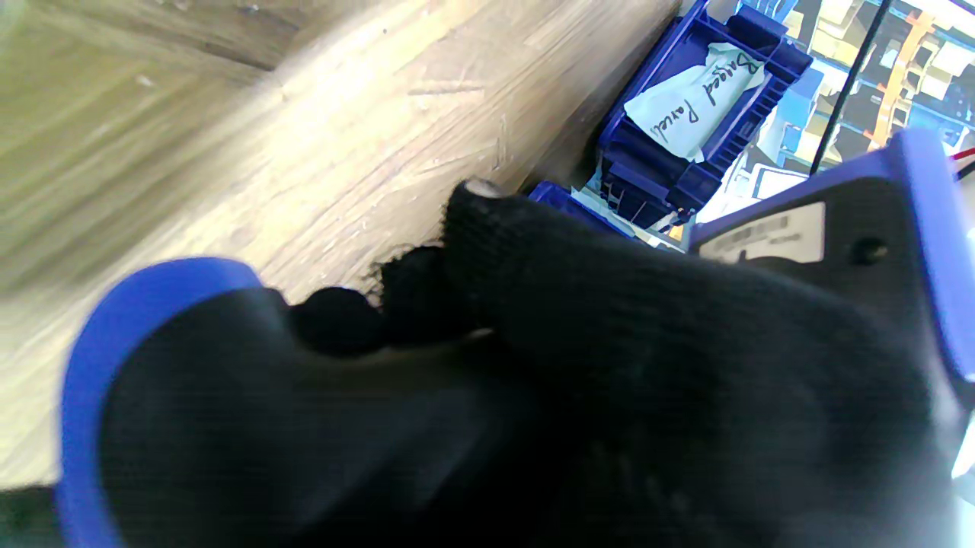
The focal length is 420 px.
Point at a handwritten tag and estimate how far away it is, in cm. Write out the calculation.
Position in the image: (697, 100)
Edge pixels: (656, 142), (732, 45)
Apparent size = sqrt((732 - 656)^2 + (142 - 45)^2) = 123 px
Real size: about 12.9 cm
Distance = focal length * real size / apparent size = 420 * 12.9 / 123 = 44.0 cm
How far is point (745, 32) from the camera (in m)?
0.428
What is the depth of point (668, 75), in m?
0.444
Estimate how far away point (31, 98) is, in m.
0.068
